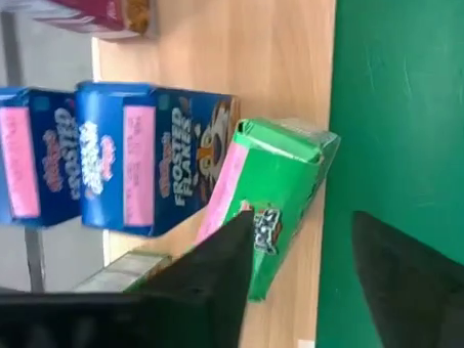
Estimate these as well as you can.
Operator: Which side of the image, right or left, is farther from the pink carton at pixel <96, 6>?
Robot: right
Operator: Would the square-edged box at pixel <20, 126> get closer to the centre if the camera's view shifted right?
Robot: no
